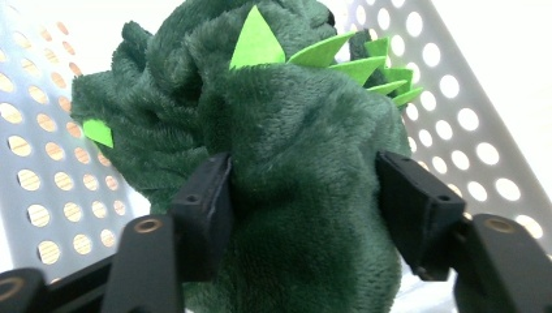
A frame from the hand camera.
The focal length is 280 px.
estimated depth of the spot at (274, 46) (cm)	8.2
the plush toy located at (293, 123) depth value (cm)	8.1
more distant of the basket wall located at (52, 162) / the spot at (322, 270)	basket wall located at (52, 162)
depth at the spot at (158, 185) (cm)	14.3
the spot at (149, 25) camera range (cm)	18.0
the spot at (155, 68) camera depth (cm)	11.4
the plush toy located at (293, 123) to the basket wall located at (52, 162) straight line (cm)	10.9
the spot at (94, 148) rearward offset from the spot at (241, 262) (cm)	6.8
